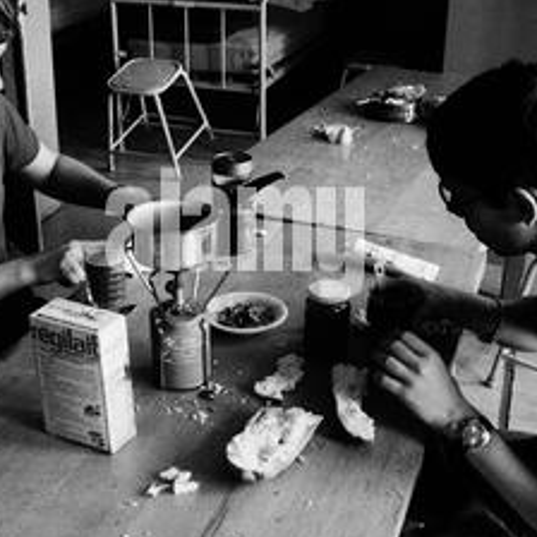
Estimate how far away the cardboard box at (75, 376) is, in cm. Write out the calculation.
Endpoints: (75, 301), (90, 448)
True size ≈ 22.8 cm
Size in pixels = √((90 − 75)² + (448 − 301)²) = 148 px
Focal length ≈ 950 px
Depth = focal length × true size ÷ size in pixels = 950 × 22.8 ÷ 148 = 146.4 cm
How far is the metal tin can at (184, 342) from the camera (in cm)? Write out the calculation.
Endpoints: (179, 306), (179, 392)
True size ≈ 14.7 cm
Size in pixels = 392 − 306 = 86 px
Depth = focal length × true size ÷ size in pixels = 950 × 14.7 ÷ 86 = 162.4 cm
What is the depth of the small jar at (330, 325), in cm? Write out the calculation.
Endpoints: (329, 277), (326, 362)
True size ≈ 15.7 cm
Size in pixels = √((329 − 326)² + (362 − 277)²) = 85 px
Depth = focal length × true size ÷ size in pixels = 950 × 15.7 ÷ 85 = 175.5 cm
